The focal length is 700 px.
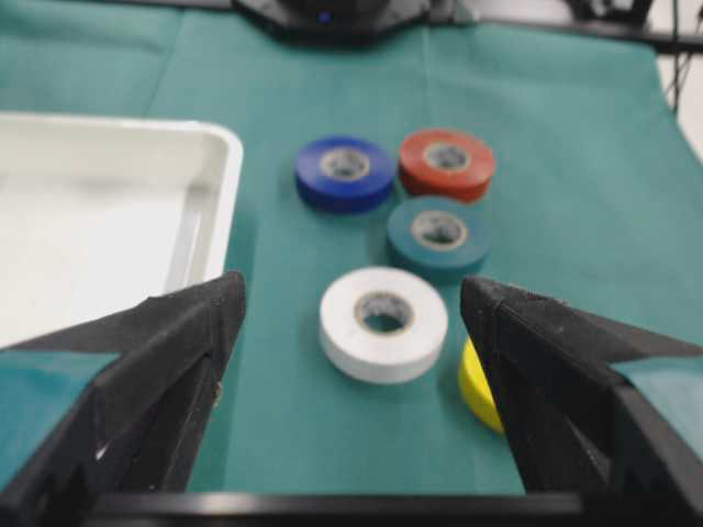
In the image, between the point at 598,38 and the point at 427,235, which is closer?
the point at 427,235

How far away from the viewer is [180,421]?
0.133m

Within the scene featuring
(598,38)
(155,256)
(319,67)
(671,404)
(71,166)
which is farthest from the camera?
(598,38)

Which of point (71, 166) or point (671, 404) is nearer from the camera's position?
point (671, 404)

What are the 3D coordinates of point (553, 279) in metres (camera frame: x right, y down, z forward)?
(0.145, 0.014, 0.477)

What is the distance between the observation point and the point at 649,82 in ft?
2.263

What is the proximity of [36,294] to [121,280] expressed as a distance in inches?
1.98

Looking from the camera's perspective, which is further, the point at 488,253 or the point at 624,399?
the point at 488,253

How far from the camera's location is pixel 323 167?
0.516 m

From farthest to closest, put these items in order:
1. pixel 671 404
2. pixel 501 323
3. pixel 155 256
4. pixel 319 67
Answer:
pixel 319 67, pixel 155 256, pixel 501 323, pixel 671 404

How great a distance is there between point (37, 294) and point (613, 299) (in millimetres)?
370

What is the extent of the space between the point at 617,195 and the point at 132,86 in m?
0.419

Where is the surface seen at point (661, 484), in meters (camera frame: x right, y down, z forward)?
(0.040, 0.028, 0.086)

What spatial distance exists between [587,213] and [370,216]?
167 millimetres

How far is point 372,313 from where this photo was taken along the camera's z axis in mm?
426

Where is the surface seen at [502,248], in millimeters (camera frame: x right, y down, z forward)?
(115, -7, 495)

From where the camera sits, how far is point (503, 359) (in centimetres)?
14.8

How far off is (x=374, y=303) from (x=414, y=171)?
0.134 meters

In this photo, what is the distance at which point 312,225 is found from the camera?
496 mm

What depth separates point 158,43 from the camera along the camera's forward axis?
0.673 m

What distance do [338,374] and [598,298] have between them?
0.189 metres

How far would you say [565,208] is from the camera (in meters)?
0.533

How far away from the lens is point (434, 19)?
2.414 feet
